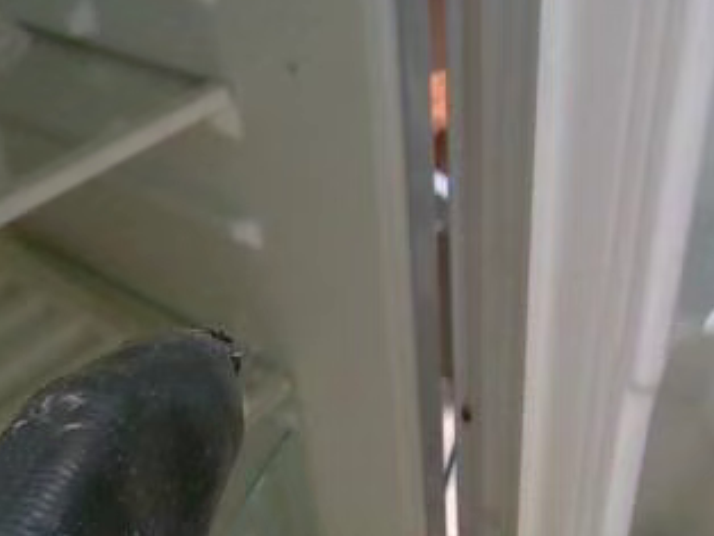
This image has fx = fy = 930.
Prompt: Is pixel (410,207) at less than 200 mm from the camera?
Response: no

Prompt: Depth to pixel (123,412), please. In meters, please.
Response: 0.077

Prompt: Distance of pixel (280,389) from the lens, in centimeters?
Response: 51.5

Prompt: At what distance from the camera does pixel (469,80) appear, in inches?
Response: 13.7

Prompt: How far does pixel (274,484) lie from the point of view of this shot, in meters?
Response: 0.551

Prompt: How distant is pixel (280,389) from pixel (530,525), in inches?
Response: 6.1

